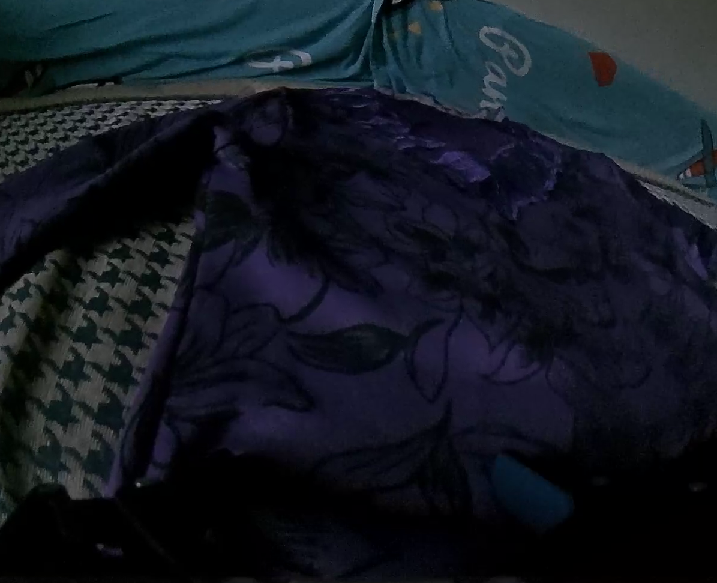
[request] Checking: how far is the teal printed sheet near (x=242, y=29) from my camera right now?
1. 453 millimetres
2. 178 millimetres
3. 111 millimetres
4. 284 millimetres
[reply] 1.
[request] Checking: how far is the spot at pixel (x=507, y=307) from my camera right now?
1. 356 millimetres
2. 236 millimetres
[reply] 2.
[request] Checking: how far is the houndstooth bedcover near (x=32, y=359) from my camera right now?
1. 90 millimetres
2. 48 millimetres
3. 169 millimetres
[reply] 3.
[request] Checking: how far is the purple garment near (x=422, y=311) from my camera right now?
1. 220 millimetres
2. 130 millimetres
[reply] 1.
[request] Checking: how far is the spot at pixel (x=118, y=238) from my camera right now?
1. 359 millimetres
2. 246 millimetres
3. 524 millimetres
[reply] 2.
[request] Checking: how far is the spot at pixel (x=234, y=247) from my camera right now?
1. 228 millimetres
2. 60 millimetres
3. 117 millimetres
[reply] 1.
